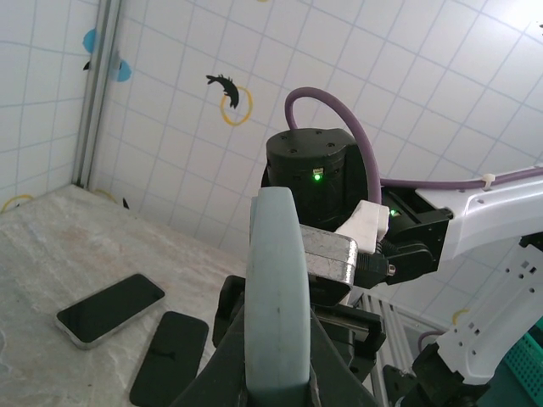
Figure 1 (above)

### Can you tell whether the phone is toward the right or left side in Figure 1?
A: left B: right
A: left

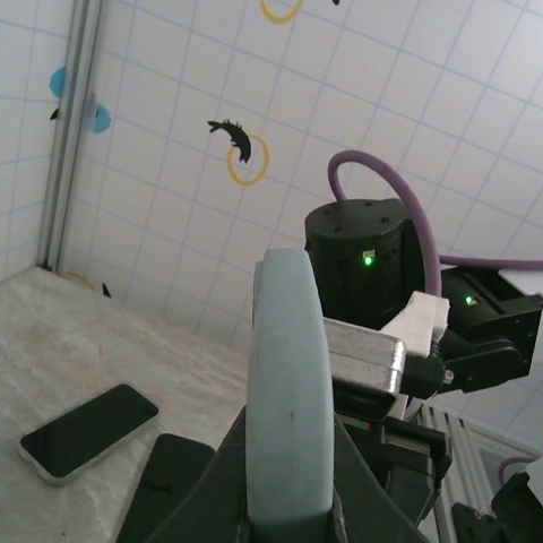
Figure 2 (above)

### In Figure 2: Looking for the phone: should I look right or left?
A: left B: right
A: left

